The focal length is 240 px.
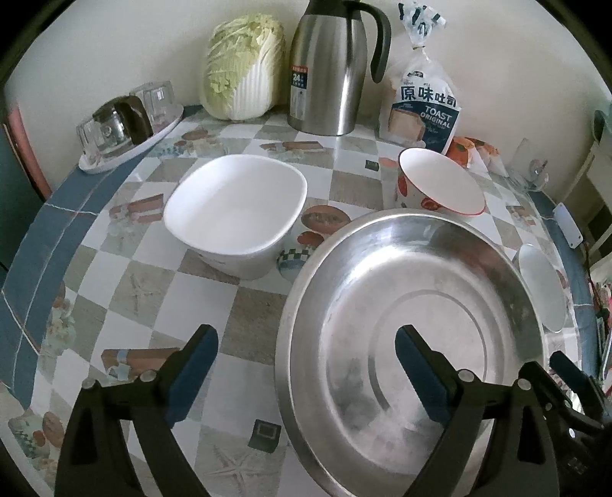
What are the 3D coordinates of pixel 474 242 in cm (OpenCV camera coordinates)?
(15.5, -1.9, 17.3)

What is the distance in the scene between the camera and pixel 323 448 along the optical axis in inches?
3.77

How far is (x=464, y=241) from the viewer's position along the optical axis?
17.7cm

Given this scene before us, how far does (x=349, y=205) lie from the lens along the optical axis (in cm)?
26.2

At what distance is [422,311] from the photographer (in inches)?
6.63

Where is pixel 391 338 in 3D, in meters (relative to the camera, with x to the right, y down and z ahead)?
(0.063, 0.055, 0.157)

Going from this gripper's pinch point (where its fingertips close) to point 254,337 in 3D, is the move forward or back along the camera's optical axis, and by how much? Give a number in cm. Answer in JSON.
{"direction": "forward", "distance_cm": 4.9}

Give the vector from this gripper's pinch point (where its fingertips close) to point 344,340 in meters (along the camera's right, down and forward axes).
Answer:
(0.027, 0.018, 0.023)

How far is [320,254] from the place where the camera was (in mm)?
149

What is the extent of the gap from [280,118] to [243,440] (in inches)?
18.95

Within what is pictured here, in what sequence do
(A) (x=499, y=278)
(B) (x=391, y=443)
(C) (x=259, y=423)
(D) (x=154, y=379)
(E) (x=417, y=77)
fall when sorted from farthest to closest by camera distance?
(E) (x=417, y=77), (A) (x=499, y=278), (C) (x=259, y=423), (B) (x=391, y=443), (D) (x=154, y=379)

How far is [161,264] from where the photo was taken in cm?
20.7

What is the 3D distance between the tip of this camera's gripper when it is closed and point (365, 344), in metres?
0.053

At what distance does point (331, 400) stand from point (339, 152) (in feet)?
1.055

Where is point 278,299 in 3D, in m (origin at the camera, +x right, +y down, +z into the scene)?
(-0.022, 0.031, 0.198)

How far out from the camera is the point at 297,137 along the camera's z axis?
1.136 ft

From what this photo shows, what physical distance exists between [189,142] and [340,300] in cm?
36.1

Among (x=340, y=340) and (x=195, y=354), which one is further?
(x=340, y=340)

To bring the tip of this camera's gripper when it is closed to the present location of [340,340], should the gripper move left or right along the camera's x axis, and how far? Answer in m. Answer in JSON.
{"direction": "right", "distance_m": 0.025}

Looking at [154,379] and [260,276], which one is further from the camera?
[260,276]

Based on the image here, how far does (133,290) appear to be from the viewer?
0.188m

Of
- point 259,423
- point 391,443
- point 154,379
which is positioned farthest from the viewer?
point 259,423

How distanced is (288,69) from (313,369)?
1.442ft

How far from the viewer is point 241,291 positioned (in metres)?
0.199

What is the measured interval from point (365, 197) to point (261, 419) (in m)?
0.256

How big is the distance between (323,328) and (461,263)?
138mm

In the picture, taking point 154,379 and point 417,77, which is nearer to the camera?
point 154,379
